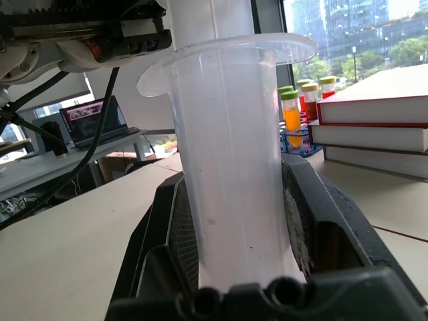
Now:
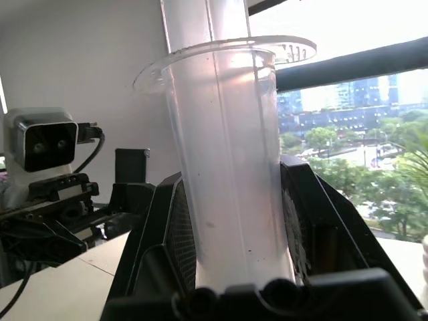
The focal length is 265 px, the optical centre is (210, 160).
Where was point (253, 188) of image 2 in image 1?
moved
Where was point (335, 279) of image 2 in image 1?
on the gripper
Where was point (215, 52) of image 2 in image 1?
moved
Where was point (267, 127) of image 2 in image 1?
moved
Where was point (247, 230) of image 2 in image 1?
moved
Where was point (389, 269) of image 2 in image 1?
on the gripper
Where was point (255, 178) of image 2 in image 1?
moved
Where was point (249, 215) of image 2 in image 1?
moved
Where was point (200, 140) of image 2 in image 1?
moved
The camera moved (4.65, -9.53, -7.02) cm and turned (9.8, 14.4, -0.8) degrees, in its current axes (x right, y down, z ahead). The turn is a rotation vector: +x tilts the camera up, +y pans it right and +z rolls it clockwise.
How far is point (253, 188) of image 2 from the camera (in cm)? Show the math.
In image 1: it moved, so can't triangulate
Depth by eye ≈ 8.1 cm
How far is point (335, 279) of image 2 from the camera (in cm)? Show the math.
In image 1: it moves with the camera, so can't triangulate
Depth by eye ≈ 5.8 cm
